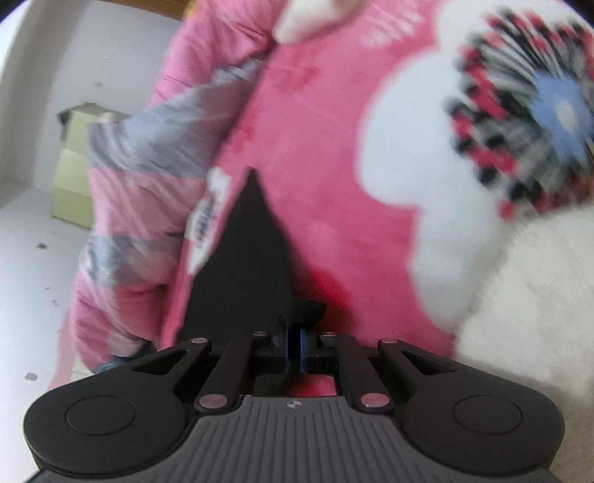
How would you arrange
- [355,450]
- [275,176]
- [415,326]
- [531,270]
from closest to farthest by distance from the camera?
[355,450] → [531,270] → [415,326] → [275,176]

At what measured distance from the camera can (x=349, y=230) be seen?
0.159 m

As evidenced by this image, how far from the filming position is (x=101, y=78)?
171.6 cm

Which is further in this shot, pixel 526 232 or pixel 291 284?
pixel 291 284

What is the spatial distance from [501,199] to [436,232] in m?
0.033

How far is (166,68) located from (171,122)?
8.24 inches

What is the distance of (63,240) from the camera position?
176.2 centimetres

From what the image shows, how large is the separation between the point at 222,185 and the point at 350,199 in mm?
424

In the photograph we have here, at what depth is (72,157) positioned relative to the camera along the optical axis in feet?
5.392

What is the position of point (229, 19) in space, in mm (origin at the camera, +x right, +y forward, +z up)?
(-166, 496, 591)

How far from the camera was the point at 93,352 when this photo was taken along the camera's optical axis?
64.6 centimetres

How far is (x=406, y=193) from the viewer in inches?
5.06

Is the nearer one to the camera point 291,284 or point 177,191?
point 291,284

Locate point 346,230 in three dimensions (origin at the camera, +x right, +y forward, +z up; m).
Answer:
(0.030, 0.161, 0.015)

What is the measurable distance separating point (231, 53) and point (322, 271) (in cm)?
68.2

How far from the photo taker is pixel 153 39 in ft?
5.625

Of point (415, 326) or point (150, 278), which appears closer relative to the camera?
point (415, 326)

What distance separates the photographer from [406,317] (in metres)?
0.115

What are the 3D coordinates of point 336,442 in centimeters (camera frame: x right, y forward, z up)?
(0.8, 4.6, -3.7)

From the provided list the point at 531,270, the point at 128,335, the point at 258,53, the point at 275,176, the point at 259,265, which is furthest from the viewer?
the point at 128,335

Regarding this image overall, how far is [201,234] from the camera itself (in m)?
0.577

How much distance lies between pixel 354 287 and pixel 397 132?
0.091 m

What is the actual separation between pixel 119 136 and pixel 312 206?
68.5 centimetres
